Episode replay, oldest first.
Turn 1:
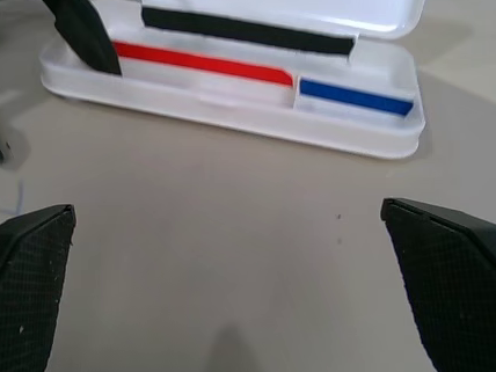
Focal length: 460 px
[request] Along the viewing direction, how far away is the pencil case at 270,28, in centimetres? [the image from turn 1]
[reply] 28.1 centimeters.
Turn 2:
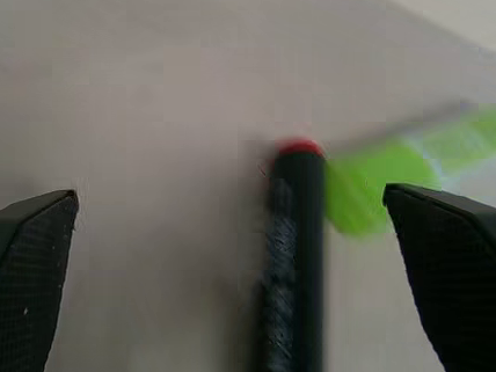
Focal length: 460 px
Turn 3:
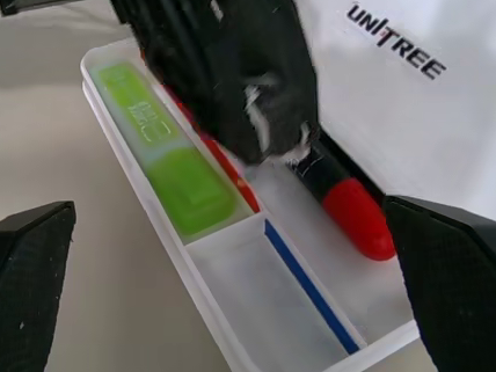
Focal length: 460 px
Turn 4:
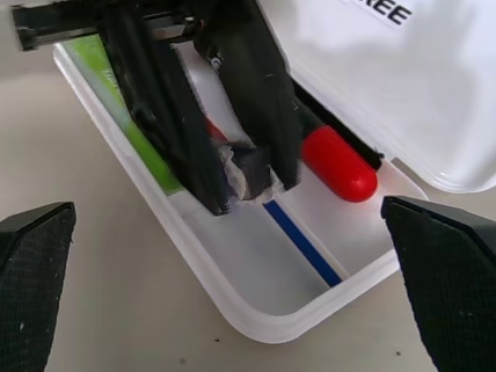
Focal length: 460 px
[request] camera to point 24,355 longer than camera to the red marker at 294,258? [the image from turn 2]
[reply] No.
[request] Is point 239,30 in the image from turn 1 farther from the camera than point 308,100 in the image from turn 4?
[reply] Yes.
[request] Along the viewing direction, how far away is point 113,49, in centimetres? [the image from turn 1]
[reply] 25.1 centimeters.
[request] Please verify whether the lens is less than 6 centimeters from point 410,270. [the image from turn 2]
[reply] No.
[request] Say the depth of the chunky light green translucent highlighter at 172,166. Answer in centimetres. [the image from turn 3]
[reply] 18.5 centimeters.
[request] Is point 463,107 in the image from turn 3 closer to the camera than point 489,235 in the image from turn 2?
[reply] No.
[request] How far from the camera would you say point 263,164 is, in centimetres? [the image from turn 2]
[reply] 15.3 centimeters.
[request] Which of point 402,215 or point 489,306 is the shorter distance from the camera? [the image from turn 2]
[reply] Point 489,306.
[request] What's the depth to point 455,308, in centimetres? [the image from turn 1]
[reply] 8.0 centimeters.
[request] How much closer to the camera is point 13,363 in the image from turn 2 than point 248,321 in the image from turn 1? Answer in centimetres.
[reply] 10.3 centimeters.
